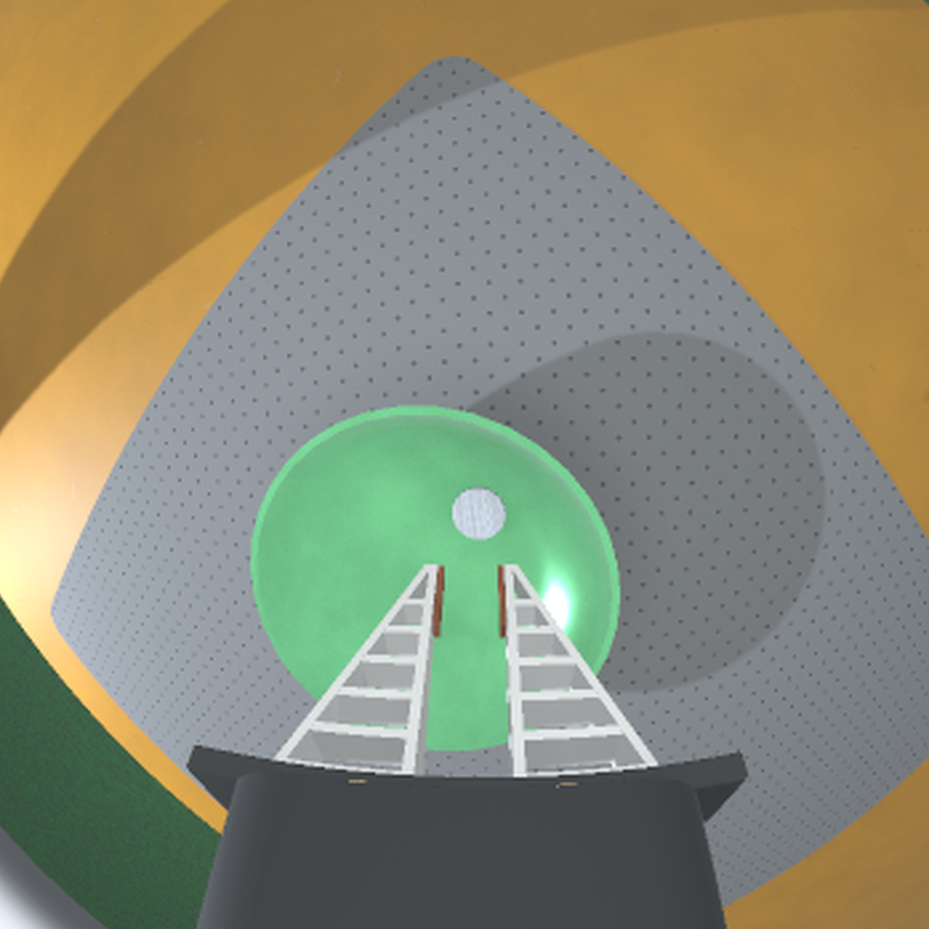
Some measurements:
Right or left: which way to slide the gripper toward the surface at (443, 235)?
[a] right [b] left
[b]
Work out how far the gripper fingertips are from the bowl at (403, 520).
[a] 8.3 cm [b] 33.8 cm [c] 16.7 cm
[a]
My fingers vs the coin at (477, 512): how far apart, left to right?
right by 0.1 cm
